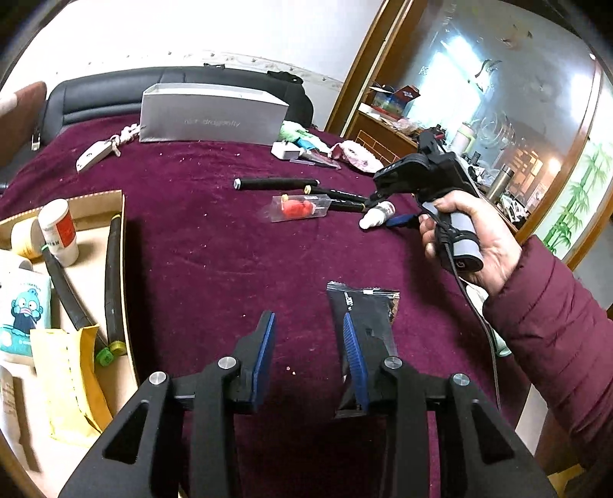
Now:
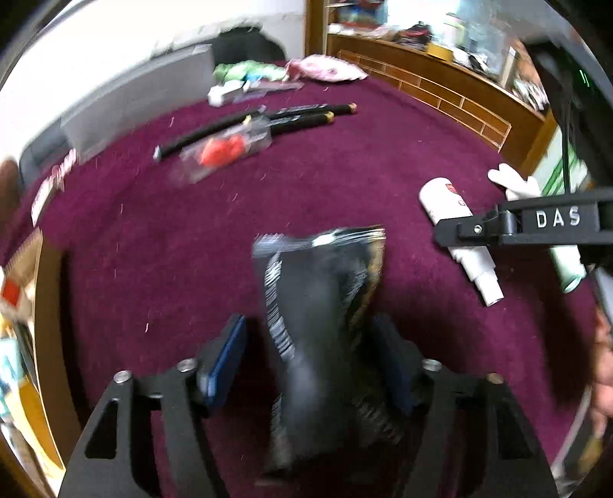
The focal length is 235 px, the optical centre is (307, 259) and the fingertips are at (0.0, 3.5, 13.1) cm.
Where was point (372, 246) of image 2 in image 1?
[393, 301]
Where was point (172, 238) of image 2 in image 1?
[256, 259]
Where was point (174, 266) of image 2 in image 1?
[260, 281]
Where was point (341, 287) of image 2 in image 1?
[377, 322]
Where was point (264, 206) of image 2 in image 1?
[325, 261]
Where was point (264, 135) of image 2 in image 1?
[324, 207]
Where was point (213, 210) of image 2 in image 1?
[289, 251]
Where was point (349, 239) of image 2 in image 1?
[382, 294]
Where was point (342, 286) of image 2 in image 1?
[378, 321]
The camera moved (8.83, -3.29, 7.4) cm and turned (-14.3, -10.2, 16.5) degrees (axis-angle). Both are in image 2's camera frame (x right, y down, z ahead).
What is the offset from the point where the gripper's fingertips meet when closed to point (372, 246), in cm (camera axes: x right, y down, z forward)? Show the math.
Same point in image 1: (393, 301)
Lens distortion: too large to triangulate
Depth by eye ≈ 12.7 cm
Right of the camera = (x - centre x) * depth / focal length = (372 - 307) * 12.7 / 235 = 3.5 cm
Down from the camera = (y - centre y) * depth / focal length = (246 - 259) * 12.7 / 235 = -0.7 cm
Offset = (right, down, depth) - fingertips = (3.5, -0.7, 12.7) - (0.0, 3.5, 13.1) = (3.5, -4.2, -0.4) cm
Between the fingers? no
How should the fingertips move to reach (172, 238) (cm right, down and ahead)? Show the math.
Same point in image 1: (256, 259)
Lens distortion: too large to triangulate
Depth by eye ≈ 15.8 cm
Right of the camera ≈ -10.3 cm
Down from the camera ≈ -1.6 cm
Offset = (right, down, depth) - fingertips = (-10.3, -1.6, 15.8) - (0.0, 3.5, 13.1) = (-10.3, -5.1, 2.7) cm
Between the fingers? no
